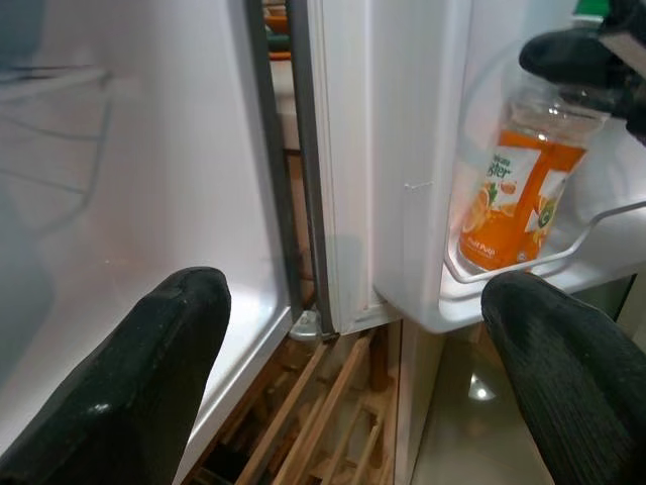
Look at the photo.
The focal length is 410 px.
- Where along the depth axis is the orange juice bottle at (510, 197), counting from the camera? Answer in millimetres. Leave out the unit.
= 264
- Need to know if the point at (301, 73) is further from the camera than the point at (164, 372). Yes or no?
= Yes
- I need to know which of the point at (151, 354) and the point at (218, 157) is farther from the camera.
= point at (218, 157)
